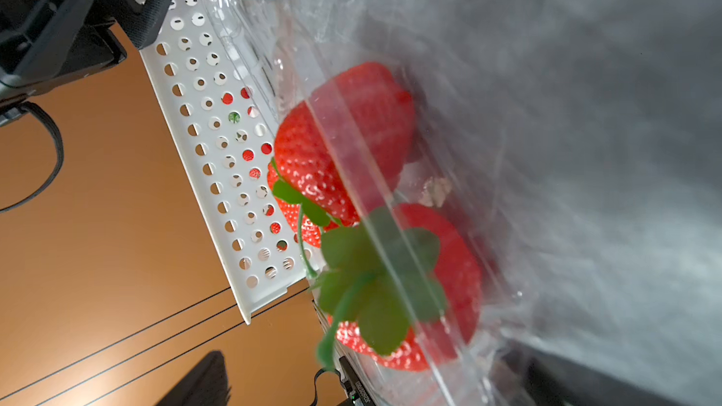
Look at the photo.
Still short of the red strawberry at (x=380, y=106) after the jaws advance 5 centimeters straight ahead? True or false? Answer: False.
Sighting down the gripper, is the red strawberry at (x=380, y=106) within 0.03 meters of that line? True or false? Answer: False.
